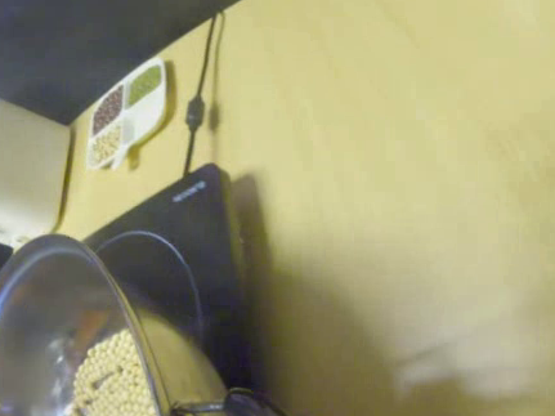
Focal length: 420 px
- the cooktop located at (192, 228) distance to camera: 31.3 cm.
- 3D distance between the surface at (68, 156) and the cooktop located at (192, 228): 41.9 cm.
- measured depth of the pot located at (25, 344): 24.1 cm.
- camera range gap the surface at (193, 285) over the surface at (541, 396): 11.1 cm.
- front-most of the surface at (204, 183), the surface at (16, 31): The surface at (204, 183).
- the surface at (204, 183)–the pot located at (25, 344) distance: 19.8 cm.
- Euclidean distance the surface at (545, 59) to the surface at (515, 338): 23.9 cm.
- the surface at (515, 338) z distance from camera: 20.4 cm.
